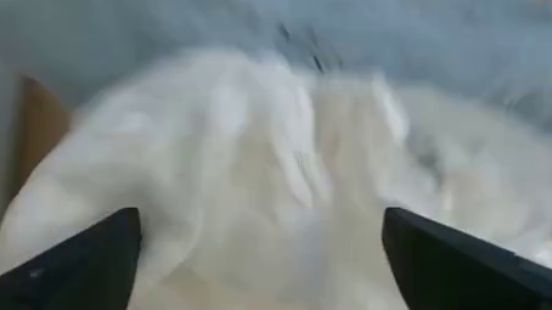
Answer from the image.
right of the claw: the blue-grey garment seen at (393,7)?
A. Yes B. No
A. Yes
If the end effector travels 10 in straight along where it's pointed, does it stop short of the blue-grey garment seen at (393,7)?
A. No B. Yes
A. No
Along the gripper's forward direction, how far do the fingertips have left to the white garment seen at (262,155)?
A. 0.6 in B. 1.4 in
B. 1.4 in
